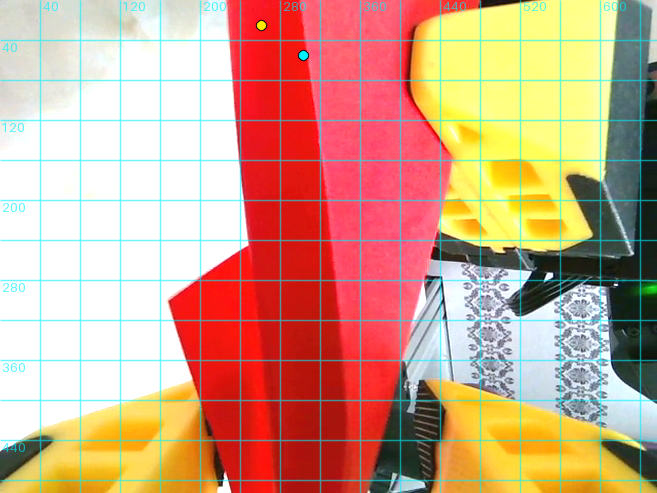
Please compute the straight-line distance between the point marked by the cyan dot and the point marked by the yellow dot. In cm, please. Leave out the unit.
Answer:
0.7
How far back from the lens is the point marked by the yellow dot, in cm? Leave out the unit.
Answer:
5.4
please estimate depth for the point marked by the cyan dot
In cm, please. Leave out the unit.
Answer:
5.4
